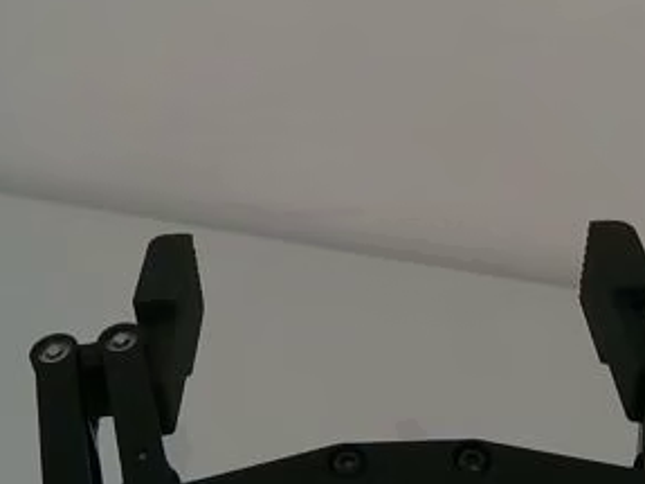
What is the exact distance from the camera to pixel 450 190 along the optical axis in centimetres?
38.1

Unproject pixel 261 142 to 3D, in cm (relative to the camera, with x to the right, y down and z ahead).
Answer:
(-2.6, -4.3, 38.5)

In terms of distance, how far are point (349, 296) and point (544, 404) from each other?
86mm

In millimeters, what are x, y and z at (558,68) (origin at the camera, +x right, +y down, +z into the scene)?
(92, -68, 338)

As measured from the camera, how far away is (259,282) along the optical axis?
356 mm

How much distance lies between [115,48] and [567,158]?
0.640 feet

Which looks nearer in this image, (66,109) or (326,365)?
(326,365)

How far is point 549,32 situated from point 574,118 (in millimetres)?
39

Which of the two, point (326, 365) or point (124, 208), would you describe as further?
point (124, 208)

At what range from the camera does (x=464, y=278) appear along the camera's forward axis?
0.368 meters

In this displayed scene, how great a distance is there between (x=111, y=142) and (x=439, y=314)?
168mm

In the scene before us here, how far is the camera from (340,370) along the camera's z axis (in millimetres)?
320

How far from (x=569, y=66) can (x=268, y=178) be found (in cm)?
14.0

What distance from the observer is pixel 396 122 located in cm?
36.7

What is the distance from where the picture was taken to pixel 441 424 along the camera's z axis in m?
0.302

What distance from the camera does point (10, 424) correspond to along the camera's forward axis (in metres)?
0.299

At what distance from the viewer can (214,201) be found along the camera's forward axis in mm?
406

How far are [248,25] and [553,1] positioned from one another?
12.1 cm

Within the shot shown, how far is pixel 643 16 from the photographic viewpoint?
0.319m

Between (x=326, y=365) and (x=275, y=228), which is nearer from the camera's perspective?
(x=326, y=365)

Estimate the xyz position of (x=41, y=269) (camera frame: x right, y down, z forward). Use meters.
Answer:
(-0.112, 0.010, 0.359)
